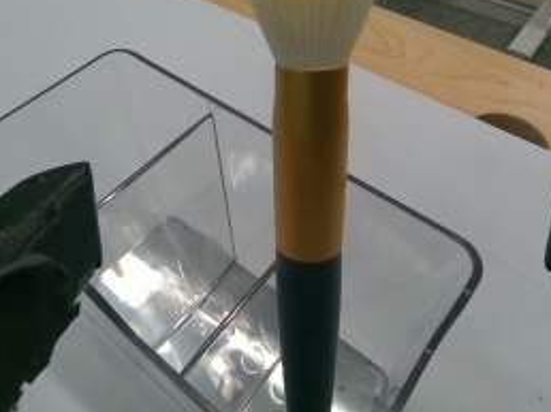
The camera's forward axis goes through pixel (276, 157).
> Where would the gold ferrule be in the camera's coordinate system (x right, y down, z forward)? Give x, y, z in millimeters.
(7, -13, 96)
